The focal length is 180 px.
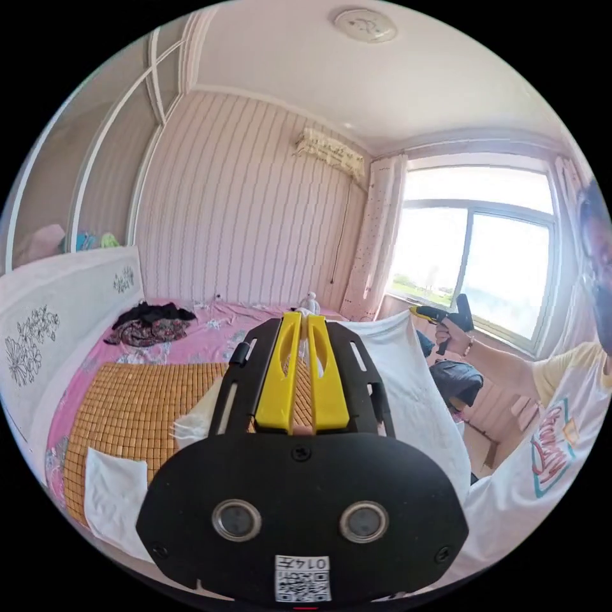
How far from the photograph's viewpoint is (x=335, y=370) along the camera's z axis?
0.080m

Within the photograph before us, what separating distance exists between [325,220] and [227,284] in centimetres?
144.6

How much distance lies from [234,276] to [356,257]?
5.473 feet

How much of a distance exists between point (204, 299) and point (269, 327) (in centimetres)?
197.2

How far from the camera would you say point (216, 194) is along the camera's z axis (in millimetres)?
1447

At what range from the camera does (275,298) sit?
85.02 inches

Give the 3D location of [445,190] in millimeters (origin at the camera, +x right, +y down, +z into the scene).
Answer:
(1829, -1622, 1630)

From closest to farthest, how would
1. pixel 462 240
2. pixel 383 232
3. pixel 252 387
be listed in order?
pixel 252 387, pixel 462 240, pixel 383 232

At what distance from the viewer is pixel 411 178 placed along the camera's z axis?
2.030 m

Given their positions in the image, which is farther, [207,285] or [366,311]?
[366,311]

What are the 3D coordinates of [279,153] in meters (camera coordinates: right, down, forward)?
(-0.320, -1.792, 1.550)

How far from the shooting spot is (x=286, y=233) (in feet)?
6.440

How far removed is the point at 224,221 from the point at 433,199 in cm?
262.0

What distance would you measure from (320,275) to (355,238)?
791 mm

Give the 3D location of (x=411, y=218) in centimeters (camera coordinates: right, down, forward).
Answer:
(144.3, -129.8, 206.2)

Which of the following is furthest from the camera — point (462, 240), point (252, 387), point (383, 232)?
point (383, 232)

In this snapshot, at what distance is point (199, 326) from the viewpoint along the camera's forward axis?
120.8 cm

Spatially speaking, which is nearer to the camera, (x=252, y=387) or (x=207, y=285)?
(x=252, y=387)

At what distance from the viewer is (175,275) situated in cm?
151.6

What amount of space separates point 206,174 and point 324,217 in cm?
148.7

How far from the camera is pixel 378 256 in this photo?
212.6 cm

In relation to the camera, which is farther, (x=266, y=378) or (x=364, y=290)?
(x=364, y=290)

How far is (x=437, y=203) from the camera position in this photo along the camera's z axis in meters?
1.750
